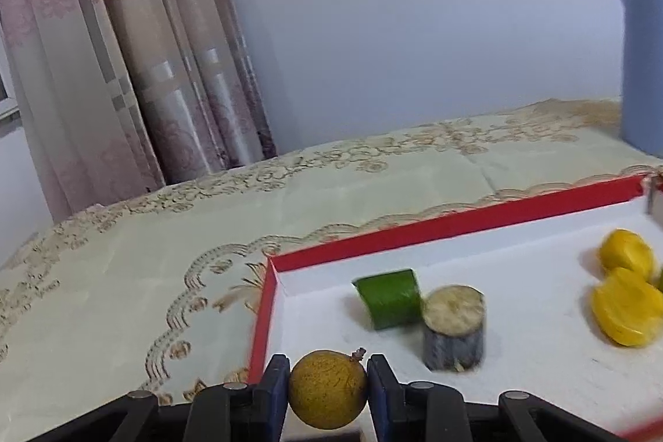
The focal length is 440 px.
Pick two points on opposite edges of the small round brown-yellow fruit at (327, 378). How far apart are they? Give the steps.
Actual size ≈ 2.6 cm
Endpoints: (326, 350), (329, 430)
Apparent size = √((329 - 326)² + (430 - 350)²) = 80 px
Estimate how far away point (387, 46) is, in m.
1.07
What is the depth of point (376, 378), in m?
0.12
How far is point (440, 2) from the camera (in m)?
0.96
